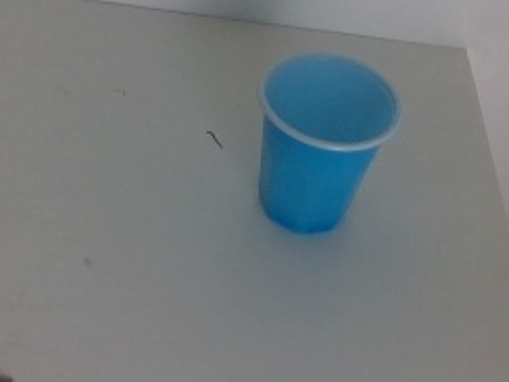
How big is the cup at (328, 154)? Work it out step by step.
Physical size ≈ 9.3 cm
Endpoints: (327, 231), (331, 56)
Apparent size = √((331 - 327)² + (231 - 56)²) = 175 px
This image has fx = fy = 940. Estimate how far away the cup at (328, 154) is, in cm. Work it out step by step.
Depth = focal length × physical size / apparent size = 940 × 9.3 / 175 = 50.0 cm
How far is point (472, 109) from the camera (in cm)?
61.0
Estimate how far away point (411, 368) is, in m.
0.458
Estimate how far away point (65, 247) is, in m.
0.478
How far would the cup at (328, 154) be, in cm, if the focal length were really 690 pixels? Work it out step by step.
Depth = focal length × physical size / apparent size = 690 × 9.3 / 175 = 36.7 cm
